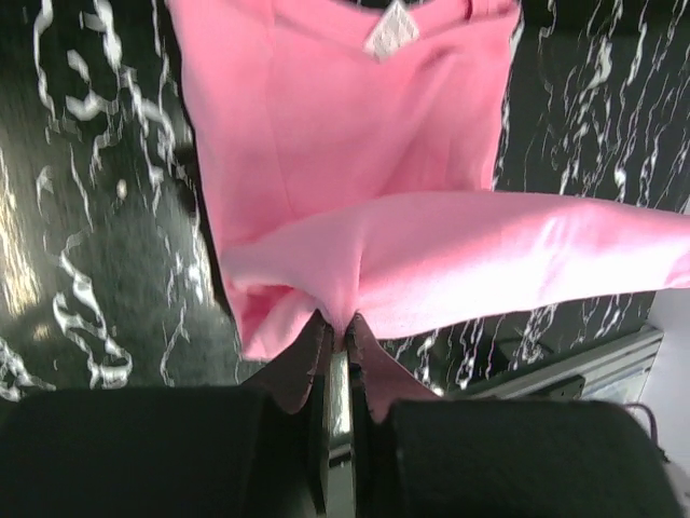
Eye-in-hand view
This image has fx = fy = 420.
Which is farther out, the pink cloth at (x=356, y=131) or point (x=560, y=254)? Answer: the pink cloth at (x=356, y=131)
I need the actual distance from point (x=485, y=336) to the pink cloth at (x=356, y=131), not the on-screen one. Answer: 29.1 cm
Estimate the real-world distance between point (x=84, y=248) and point (x=560, y=254). Answer: 26.6 cm
In this image, which is closer: point (x=28, y=277) or point (x=485, y=336)? Answer: point (x=28, y=277)
More than 50 cm between the camera and point (x=57, y=167)? Answer yes or no. Answer: no
distance camera point (x=84, y=248) Answer: 25.3 cm
